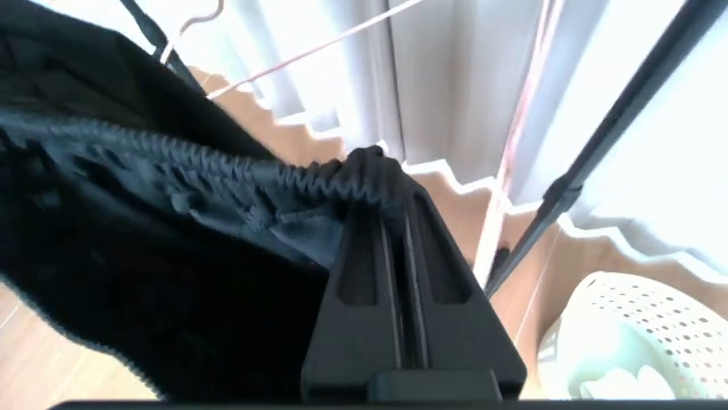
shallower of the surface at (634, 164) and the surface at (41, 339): the surface at (634, 164)
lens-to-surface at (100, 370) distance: 1265 mm
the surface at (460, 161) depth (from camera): 1221 mm
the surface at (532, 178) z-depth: 1089 mm
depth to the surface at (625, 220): 1120 mm
